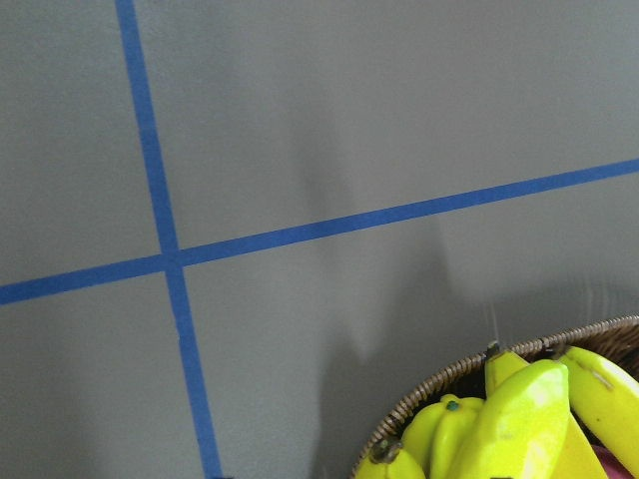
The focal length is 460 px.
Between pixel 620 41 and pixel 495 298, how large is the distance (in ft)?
0.746

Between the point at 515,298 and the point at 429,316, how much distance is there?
0.067 meters

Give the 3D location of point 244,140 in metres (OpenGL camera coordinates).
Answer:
(-0.046, 0.060, -0.282)

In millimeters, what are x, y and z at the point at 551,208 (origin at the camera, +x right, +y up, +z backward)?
(169, 22, -335)

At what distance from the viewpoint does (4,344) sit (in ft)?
0.809

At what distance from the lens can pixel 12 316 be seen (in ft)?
0.813

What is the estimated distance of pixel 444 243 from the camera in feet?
1.028

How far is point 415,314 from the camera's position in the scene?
1.005 ft

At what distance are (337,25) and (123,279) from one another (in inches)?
8.16

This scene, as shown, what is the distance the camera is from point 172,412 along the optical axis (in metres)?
0.266

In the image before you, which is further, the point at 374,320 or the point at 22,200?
the point at 374,320

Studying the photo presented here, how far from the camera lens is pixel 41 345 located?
9.88 inches

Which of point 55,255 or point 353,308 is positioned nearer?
point 55,255

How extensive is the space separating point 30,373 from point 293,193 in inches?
7.00

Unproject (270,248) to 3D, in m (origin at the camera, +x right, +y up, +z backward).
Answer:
(-0.031, -0.007, -0.284)

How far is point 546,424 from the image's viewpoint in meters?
0.208

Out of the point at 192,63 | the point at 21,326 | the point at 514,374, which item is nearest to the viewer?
the point at 514,374

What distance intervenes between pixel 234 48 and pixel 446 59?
14.5 cm

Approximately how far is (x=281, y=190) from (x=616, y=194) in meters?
0.259

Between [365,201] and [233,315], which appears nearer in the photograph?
[233,315]

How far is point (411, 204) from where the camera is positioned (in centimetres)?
30.8

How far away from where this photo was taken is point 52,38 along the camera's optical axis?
257 mm

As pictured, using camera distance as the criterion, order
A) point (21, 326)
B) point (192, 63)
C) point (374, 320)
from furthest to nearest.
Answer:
1. point (374, 320)
2. point (192, 63)
3. point (21, 326)
